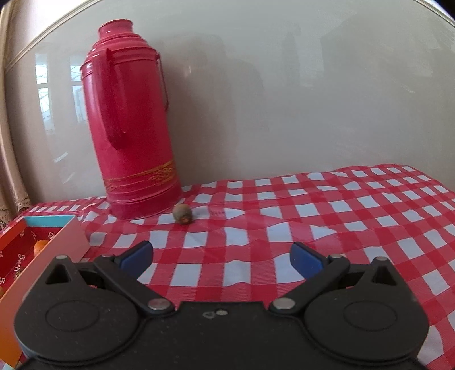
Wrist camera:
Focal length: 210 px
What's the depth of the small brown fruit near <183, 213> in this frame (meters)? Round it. Estimated at 0.30m.
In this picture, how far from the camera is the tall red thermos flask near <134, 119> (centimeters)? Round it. That's 29cm.
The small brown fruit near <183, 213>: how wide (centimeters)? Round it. Something like 3cm.
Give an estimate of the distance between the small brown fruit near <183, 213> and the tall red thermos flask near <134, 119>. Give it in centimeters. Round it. Around 16cm, point to point.
